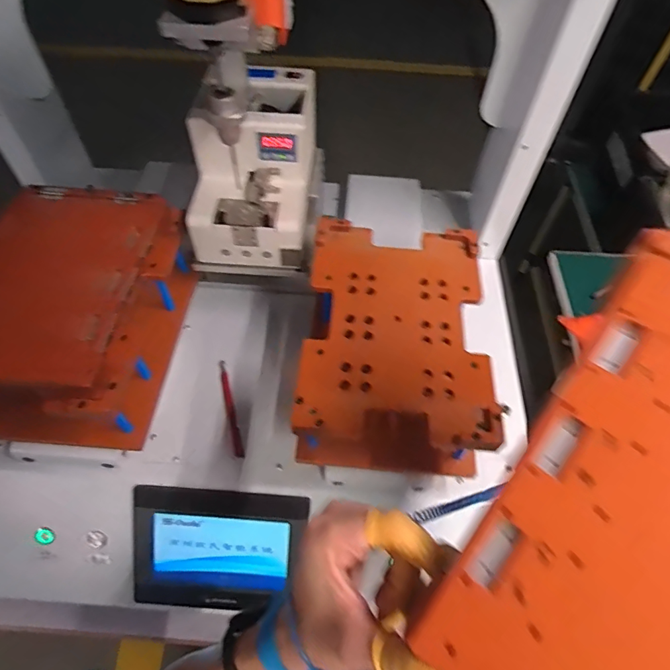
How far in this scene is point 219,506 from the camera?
0.525m

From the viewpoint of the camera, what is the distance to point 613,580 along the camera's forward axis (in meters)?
0.203

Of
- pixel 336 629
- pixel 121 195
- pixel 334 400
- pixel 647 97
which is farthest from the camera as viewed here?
pixel 647 97

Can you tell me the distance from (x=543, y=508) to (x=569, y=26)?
0.477 m

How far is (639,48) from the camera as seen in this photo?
1.426 metres

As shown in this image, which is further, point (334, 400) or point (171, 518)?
point (171, 518)

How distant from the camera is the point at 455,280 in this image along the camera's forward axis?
1.718 feet

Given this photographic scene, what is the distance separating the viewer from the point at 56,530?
53.4 cm

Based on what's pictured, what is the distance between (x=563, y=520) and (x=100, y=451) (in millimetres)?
470

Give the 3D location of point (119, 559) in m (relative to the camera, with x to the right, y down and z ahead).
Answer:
(-0.250, 0.260, 0.534)

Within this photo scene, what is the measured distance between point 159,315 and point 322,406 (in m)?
0.257

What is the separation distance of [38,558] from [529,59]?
2.688 feet

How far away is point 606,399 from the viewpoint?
0.744ft

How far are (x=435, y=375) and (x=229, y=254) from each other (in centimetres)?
28.2

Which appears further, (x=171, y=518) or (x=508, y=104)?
(x=508, y=104)

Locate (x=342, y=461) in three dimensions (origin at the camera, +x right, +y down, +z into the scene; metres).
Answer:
(0.008, 0.135, 0.491)

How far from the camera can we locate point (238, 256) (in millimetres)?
554

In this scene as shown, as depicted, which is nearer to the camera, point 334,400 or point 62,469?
point 334,400

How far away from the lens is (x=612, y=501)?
0.694 feet

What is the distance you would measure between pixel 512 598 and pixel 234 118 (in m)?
0.419

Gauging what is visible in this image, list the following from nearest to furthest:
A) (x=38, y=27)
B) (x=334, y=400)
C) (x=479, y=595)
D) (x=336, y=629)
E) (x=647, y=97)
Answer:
(x=479, y=595) < (x=336, y=629) < (x=334, y=400) < (x=38, y=27) < (x=647, y=97)

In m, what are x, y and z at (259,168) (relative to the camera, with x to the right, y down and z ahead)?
(-0.088, -0.195, 0.539)

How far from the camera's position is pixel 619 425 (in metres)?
0.222
